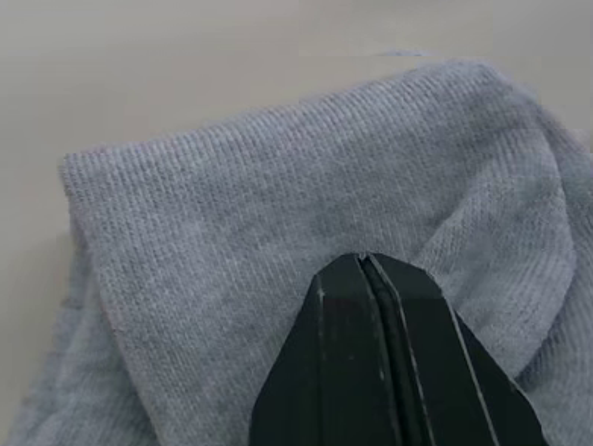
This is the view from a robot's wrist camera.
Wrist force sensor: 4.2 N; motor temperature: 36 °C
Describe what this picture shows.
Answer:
A black gripper is positioned over a folded grey knitted item, possibly a sock, lying on a pale surface.
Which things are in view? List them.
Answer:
Grey knitted item, black gripper, pale surface
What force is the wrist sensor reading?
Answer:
4.2 N
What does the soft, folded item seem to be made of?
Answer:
Ribbed knit fabric
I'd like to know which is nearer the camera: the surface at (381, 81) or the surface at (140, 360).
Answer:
The surface at (140, 360)
